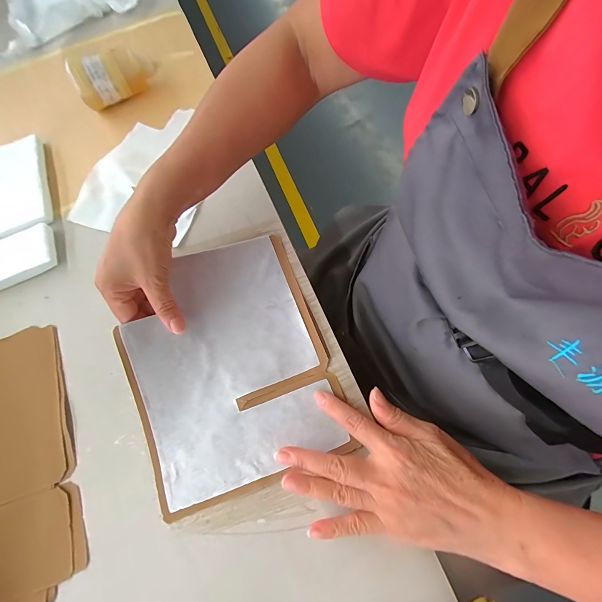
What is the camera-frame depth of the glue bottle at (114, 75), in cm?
47.3
